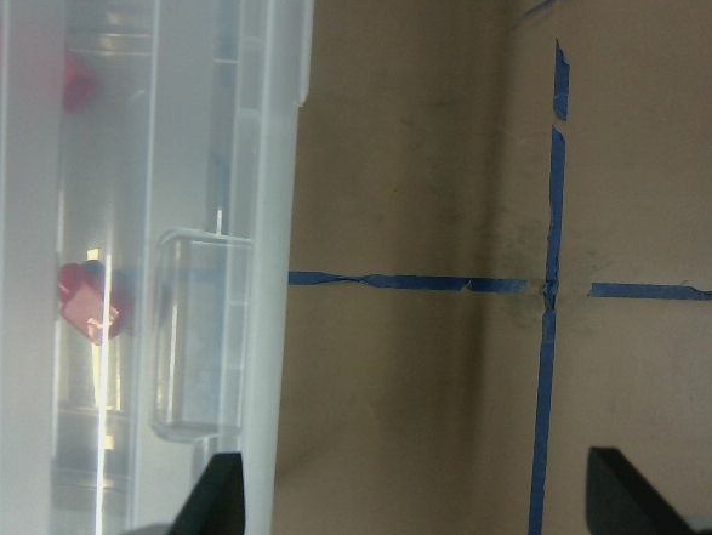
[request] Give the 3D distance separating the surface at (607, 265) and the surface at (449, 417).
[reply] 160 mm
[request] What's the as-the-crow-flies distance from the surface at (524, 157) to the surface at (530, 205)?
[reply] 35 mm
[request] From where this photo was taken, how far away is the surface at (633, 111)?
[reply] 387 mm
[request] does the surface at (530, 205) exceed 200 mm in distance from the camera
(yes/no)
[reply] yes
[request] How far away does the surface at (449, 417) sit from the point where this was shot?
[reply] 416 mm
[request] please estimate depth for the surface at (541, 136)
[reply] 392 mm
